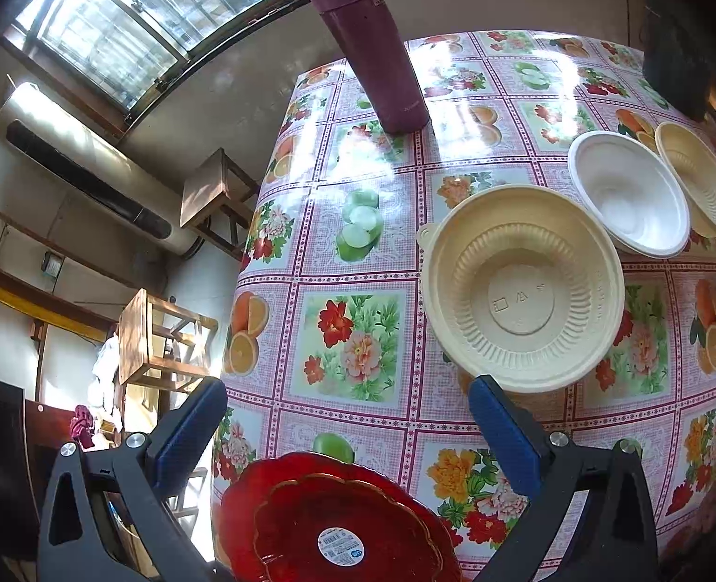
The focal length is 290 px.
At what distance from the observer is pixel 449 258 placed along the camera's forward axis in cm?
19.3

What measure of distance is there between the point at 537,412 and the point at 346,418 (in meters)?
0.145

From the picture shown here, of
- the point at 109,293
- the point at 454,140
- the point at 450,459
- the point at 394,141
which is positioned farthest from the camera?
the point at 109,293

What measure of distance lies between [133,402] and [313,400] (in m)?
1.518

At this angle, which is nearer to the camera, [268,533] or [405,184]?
[268,533]

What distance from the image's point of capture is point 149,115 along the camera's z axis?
1027 millimetres

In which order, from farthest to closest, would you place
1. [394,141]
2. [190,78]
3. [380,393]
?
1. [190,78]
2. [394,141]
3. [380,393]

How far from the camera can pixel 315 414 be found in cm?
22.1

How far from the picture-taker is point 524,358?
0.577 feet

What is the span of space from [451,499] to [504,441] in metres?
0.129

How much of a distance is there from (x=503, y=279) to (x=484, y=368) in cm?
7.6

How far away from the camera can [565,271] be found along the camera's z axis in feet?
0.577

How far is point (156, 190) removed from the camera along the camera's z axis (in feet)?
4.323

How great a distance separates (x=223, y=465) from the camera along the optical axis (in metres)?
0.229

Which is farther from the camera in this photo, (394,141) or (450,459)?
(394,141)

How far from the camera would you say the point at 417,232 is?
241 millimetres

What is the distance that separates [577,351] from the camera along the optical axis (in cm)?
14.3

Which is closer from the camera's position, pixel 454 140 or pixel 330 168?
pixel 454 140

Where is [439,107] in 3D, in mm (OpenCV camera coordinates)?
(101, -223, 289)

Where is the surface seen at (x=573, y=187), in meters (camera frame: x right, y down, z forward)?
(0.198, -0.095, 0.195)

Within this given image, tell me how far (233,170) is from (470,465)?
1349 millimetres

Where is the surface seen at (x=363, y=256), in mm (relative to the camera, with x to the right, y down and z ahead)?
(5, -30, 256)

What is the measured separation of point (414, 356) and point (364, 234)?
0.394 ft
